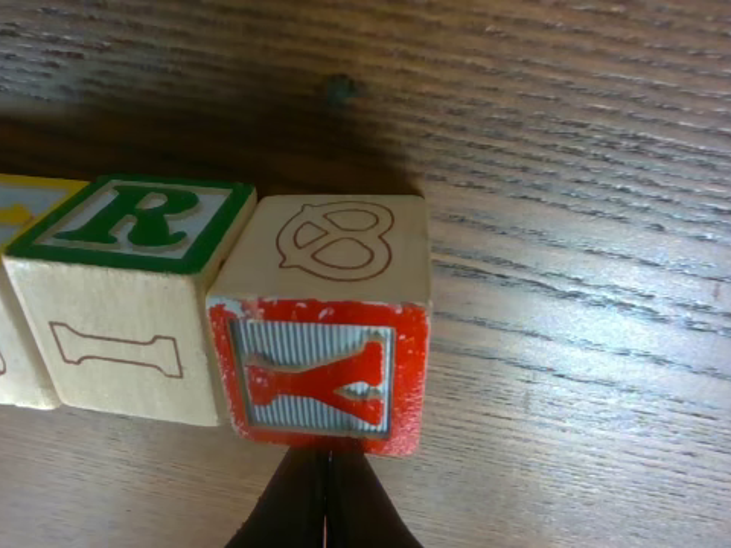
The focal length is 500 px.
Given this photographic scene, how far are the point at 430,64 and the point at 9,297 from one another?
2.78 inches

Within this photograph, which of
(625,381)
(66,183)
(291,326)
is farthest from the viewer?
(625,381)

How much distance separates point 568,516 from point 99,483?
138 mm

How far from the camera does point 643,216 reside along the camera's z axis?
8.5 centimetres

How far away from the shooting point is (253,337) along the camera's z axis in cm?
6.5

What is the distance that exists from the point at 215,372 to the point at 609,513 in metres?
0.113

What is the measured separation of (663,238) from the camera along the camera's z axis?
0.284 feet

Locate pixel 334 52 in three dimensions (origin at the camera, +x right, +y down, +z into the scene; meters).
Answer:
(-0.005, -0.033, 0.074)

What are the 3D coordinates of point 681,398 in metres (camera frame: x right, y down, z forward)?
(0.065, 0.026, 0.107)

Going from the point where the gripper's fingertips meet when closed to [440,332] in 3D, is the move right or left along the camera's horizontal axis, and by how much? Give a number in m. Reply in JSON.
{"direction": "right", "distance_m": 0.024}

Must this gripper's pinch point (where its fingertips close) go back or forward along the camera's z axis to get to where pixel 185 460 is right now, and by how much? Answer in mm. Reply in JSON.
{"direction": "forward", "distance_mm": 43}

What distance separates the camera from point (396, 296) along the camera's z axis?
6.2 centimetres

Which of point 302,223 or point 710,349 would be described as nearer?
point 302,223

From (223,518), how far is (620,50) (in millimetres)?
158

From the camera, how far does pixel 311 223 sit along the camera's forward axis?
0.077 meters

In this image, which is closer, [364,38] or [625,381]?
[364,38]

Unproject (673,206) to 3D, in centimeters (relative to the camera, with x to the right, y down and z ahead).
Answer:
(4.9, -1.1, 8.3)

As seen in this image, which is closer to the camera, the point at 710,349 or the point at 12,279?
the point at 12,279

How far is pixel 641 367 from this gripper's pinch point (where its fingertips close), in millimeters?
66

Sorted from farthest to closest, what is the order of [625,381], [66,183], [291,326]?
[625,381] > [66,183] > [291,326]

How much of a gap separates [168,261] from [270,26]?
0.125 ft

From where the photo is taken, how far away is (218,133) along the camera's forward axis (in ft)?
0.269

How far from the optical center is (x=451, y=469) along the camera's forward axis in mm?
127

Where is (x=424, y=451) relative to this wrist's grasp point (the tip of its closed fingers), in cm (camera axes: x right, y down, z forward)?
(2.3, 1.0, 3.0)

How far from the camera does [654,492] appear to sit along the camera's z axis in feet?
0.409

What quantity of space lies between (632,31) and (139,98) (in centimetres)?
7.5

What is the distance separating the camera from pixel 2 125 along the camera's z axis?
0.084m
